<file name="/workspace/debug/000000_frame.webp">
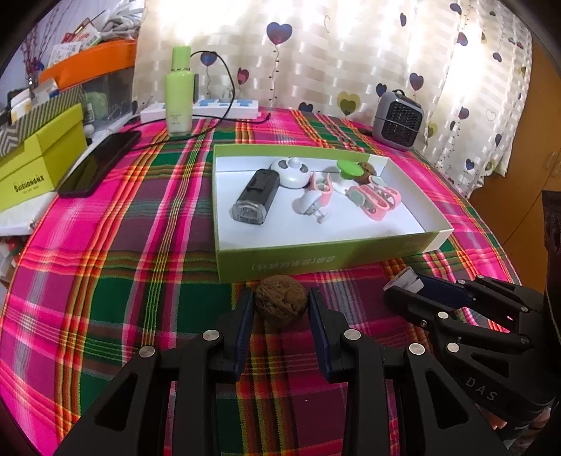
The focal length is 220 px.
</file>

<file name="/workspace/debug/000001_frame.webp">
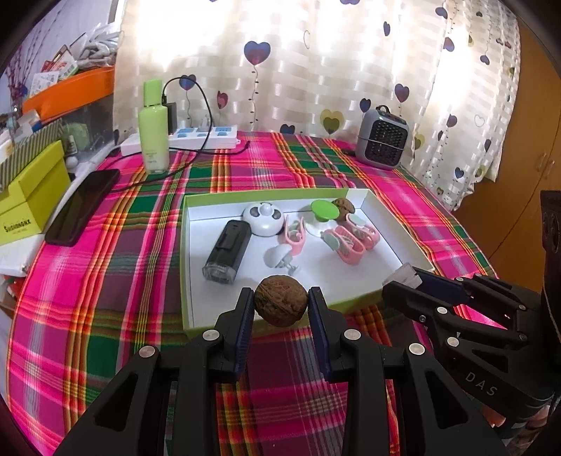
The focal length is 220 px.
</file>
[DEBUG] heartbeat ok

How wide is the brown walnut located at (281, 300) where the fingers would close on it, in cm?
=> 2.9 centimeters
